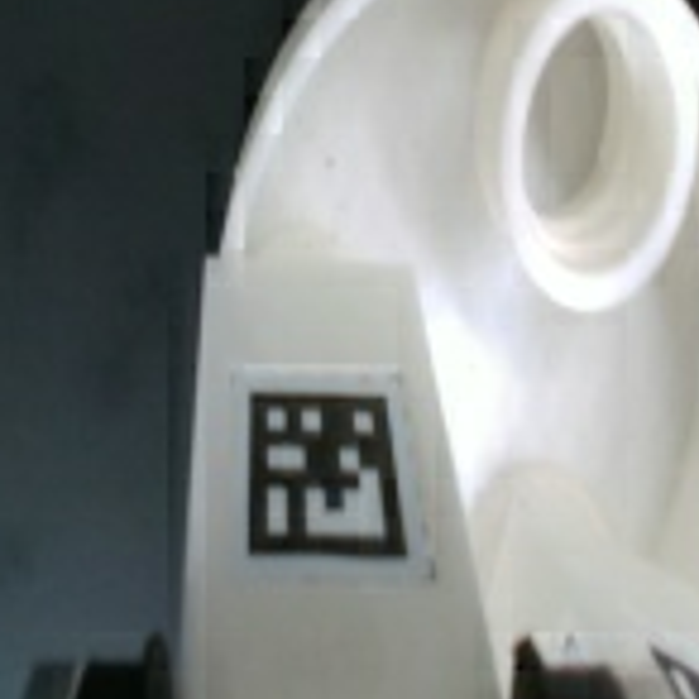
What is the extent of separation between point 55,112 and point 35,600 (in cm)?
6.4

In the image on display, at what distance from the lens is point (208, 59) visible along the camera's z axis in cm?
15.1

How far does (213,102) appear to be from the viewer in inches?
6.02

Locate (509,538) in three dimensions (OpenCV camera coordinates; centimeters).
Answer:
(3.3, 2.2, 16.2)

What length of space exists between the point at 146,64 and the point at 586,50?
8.8 cm

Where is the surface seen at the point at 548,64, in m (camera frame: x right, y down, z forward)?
(0.039, -0.032, 0.154)

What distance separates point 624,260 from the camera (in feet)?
0.498

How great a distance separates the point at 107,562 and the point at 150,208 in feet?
0.157

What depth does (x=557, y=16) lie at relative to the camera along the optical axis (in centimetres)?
14.5

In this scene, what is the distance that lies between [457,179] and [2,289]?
0.096 metres

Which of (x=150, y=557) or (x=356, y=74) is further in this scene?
(x=150, y=557)

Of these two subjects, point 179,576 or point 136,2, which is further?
point 179,576

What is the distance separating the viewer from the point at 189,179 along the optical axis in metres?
0.155

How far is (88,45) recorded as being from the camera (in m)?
0.149

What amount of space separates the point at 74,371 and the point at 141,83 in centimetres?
3.9

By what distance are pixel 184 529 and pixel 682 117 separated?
11.2 centimetres

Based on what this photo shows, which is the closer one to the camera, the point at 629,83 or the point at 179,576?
the point at 629,83

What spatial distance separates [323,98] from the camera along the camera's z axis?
0.483 ft

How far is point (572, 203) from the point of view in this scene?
0.159 meters

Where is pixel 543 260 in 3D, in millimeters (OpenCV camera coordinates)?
(38, -10, 152)

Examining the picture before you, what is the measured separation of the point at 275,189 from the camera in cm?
14.9
